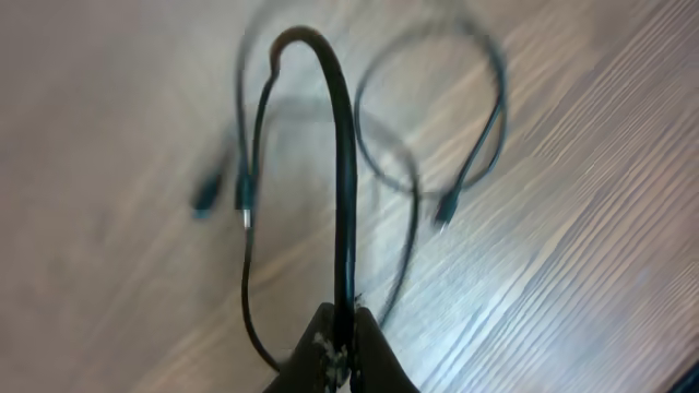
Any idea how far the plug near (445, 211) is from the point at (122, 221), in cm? Estimated: 27.0 centimetres.
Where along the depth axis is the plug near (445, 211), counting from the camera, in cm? Roughly 31.4 centimetres from the viewpoint.
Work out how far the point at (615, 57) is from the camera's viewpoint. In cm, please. Maybe 32.2 centimetres.
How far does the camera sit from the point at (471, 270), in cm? About 32.2 centimetres from the camera.
